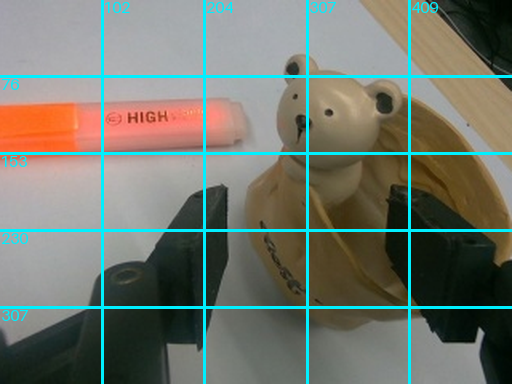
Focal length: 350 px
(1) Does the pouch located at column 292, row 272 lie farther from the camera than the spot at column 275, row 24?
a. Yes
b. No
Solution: b
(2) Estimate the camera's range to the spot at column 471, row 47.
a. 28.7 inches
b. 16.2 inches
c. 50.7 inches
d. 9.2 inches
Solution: c
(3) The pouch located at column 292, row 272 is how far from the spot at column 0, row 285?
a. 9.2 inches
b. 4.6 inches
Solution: b
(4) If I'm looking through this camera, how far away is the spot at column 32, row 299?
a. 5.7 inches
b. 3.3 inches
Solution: a
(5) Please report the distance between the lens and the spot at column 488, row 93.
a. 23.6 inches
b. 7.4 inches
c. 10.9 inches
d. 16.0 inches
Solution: c
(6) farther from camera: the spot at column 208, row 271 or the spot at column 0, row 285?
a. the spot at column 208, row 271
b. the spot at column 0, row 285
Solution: b
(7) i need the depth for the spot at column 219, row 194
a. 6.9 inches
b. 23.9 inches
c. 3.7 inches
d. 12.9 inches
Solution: c
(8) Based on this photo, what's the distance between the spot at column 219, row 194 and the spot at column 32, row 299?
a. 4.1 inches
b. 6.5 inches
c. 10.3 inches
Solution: a
